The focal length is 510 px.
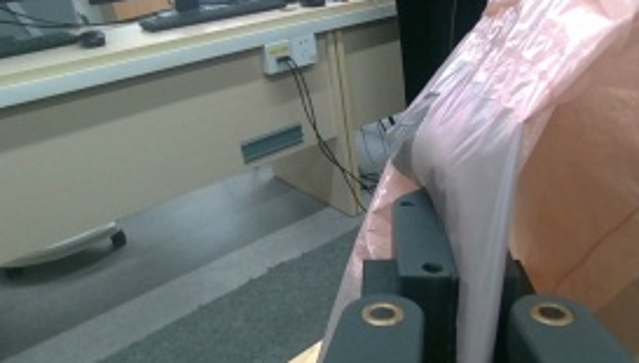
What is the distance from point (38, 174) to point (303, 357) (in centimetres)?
103.6

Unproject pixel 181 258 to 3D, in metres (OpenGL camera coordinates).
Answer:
(-0.458, -0.263, -1.772)

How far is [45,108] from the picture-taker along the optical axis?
4.022 feet

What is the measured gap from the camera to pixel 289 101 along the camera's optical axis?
5.192 feet

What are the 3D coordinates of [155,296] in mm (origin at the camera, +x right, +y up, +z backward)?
(-491, -351, -1599)

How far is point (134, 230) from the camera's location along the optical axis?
6.580 ft

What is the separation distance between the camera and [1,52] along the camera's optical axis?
135.5 cm

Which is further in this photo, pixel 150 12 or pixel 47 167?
pixel 150 12

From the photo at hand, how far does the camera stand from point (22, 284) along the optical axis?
177.1cm

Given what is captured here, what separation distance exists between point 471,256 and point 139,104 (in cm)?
135.8

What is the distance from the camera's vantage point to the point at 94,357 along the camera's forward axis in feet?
4.584

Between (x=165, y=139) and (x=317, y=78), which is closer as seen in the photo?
(x=165, y=139)

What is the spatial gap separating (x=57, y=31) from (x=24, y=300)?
0.829m

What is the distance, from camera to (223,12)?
1620mm

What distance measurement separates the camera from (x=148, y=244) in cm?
189.2

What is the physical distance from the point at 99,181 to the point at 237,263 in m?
0.524

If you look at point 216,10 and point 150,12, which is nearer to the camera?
point 216,10
